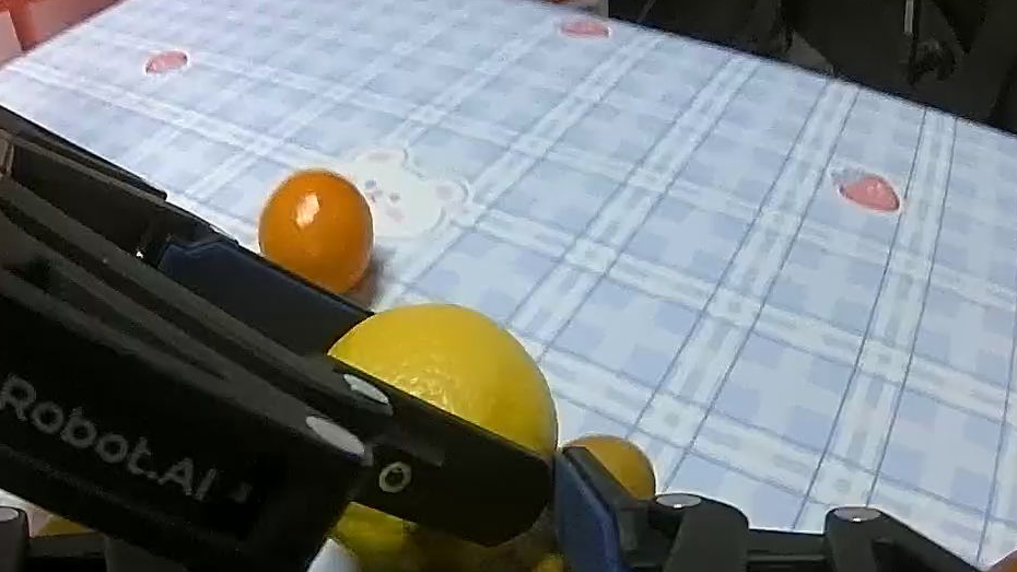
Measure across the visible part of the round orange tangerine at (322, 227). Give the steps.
Physical span ≈ 3.6 cm
Opposite edges: (269, 199), (370, 252)
Apparent span = √((370 - 269)² + (252 - 199)²) = 114 px
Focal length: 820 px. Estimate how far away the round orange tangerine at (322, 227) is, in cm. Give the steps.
Depth = focal length × physical span / apparent span = 820 × 3.6 / 114 = 25.9 cm
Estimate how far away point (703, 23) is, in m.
1.126
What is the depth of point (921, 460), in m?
0.185
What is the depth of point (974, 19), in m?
0.757
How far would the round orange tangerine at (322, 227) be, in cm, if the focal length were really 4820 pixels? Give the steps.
Depth = focal length × physical span / apparent span = 4820 × 3.6 / 114 = 152.2 cm
